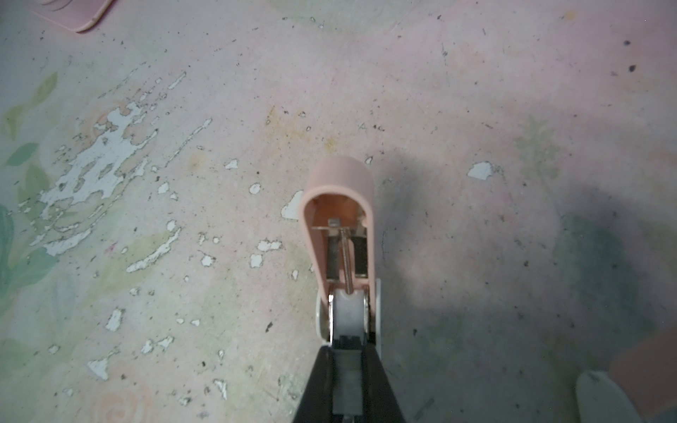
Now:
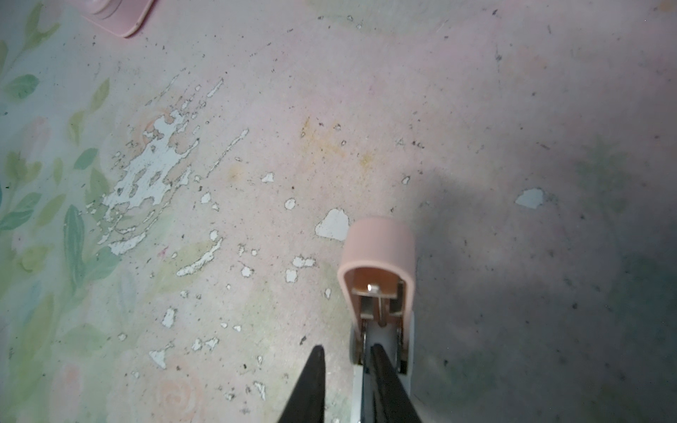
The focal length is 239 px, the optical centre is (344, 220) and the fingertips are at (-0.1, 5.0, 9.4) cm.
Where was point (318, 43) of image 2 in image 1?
[283, 41]
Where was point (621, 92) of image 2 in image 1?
[544, 81]
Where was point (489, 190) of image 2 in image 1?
[445, 165]
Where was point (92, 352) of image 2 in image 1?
[12, 372]
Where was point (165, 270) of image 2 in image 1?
[112, 267]
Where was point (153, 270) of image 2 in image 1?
[98, 269]
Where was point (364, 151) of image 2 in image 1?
[328, 135]
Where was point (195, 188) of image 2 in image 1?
[152, 178]
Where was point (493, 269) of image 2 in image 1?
[453, 236]
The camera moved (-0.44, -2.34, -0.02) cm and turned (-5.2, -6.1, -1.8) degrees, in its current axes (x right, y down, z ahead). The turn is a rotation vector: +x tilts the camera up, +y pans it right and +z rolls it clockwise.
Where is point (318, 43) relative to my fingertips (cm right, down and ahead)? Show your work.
Match in image 1: (283, 41)
Lens distortion: small
Without the rotation = (283, 41) rotated by (5.2, 6.1, 1.8) degrees = (312, 7)
Shift in y = 7 - 43 = -36 px
Pixels from centre = 7 - 220 = -213 px
Depth = (focal length * move down - pixels from centre * move ahead) / shift = (239 * (-2.34) - (-213) * (-0.02)) / (-36) = (-559.26 - 4.26) / (-36) = -563.52 / (-36) = 15.7 cm
Right of the camera ≈ -1.7 cm
Down from the camera ≈ -11.0 cm
From the fingertips = (right, down, depth) - fingertips = (-1.7, -11.0, 15.7) - (-0.1, 5.0, 9.4) = (-1.6, -16.0, 6.3) cm
Between the fingers? no
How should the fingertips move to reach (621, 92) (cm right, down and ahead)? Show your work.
Match in image 1: (544, 81)
Lens distortion: small
Without the rotation = (544, 81) rotated by (5.2, 6.1, 1.8) degrees = (613, 41)
Shift in y = 41 - 92 = -51 px
Pixels from centre = 41 - 220 = -179 px
Depth = (focal length * move down - pixels from centre * move ahead) / shift = (239 * (-2.34) - (-179) * (-0.02)) / (-51) = (-559.26 - 3.58) / (-51) = -562.84 / (-51) = 11.0 cm
Right of the camera ≈ 12.8 cm
Down from the camera ≈ -5.6 cm
From the fingertips = (right, down, depth) - fingertips = (12.8, -5.6, 11.0) - (-0.1, 5.0, 9.4) = (12.9, -10.6, 1.6) cm
Between the fingers? no
